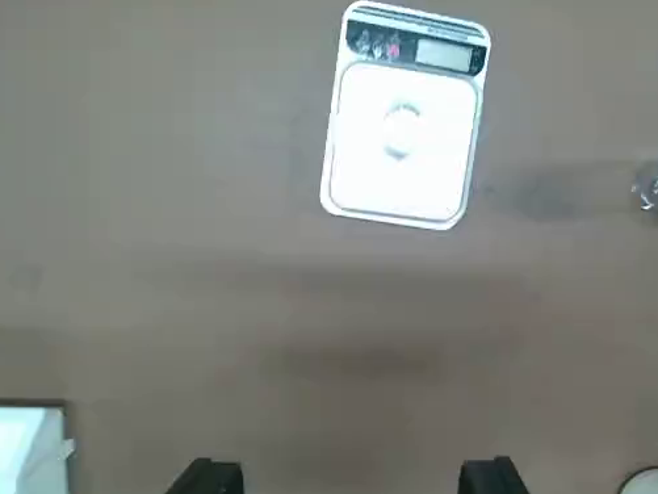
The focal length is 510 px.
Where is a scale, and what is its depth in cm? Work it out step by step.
Pixel: (411, 66)
Edge pixels: (389, 223), (419, 12)
Size in pixels = √((419 − 389)² + (223 − 12)²) = 213 px
True size ≈ 20.5 cm
Distance = focal length × true size ÷ size in pixels = 510 × 20.5 ÷ 213 = 49.1 cm
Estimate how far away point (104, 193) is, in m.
0.52
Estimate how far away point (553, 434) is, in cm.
63.3
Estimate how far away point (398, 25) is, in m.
0.49
